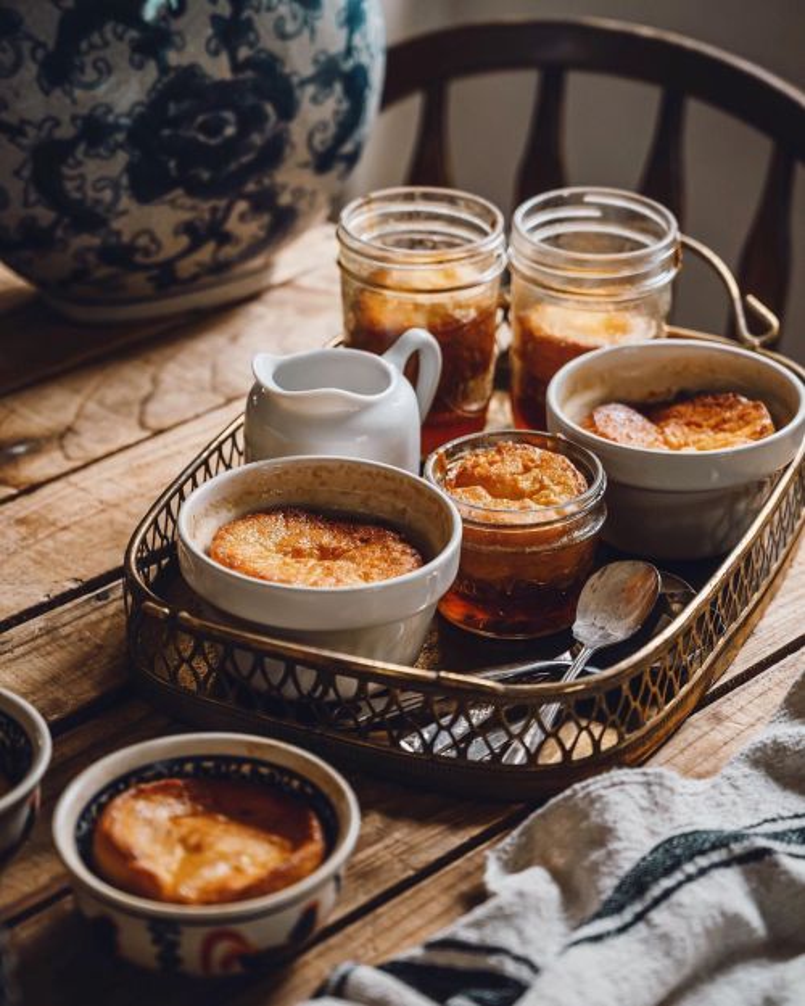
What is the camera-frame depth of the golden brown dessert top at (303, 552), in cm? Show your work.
Edge pixels: (213, 535), (423, 565)
True size across the line of sight ≈ 8.1 cm
Size in the image = √((423 - 213)² + (565 - 535)²) = 212 px
Focal length ≈ 2080 px
Depth = focal length × true size / size in the image = 2080 × 8.1 / 212 = 79.5 cm
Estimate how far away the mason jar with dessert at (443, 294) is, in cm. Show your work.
Edge pixels: (423, 186), (423, 455)
True size across the line of sight ≈ 12.2 cm
Size in the image = 455 - 186 = 269 px
Depth = focal length × true size / size in the image = 2080 × 12.2 / 269 = 94.3 cm
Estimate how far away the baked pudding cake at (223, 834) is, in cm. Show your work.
Edge pixels: (91, 842), (326, 842)
True size across the line of sight ≈ 7.6 cm
Size in the image = 326 - 91 = 235 px
Depth = focal length × true size / size in the image = 2080 × 7.6 / 235 = 67.3 cm
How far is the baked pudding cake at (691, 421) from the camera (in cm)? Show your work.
Edge pixels: (587, 430), (770, 413)
True size across the line of sight ≈ 7.9 cm
Size in the image = √((770 - 587)² + (430 - 413)²) = 184 px
Depth = focal length × true size / size in the image = 2080 × 7.9 / 184 = 89.3 cm
